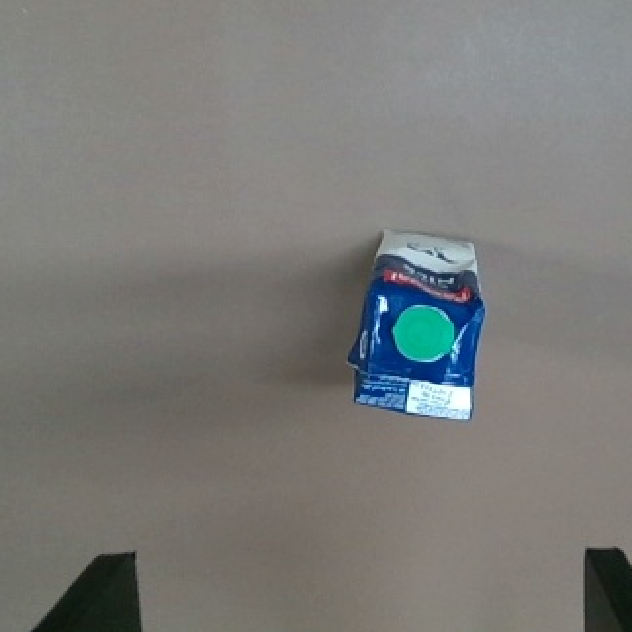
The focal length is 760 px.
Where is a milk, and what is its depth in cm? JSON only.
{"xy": [417, 327], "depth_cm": 43.3}
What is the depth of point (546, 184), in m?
0.622
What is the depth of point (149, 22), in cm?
59.5
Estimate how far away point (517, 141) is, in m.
0.616
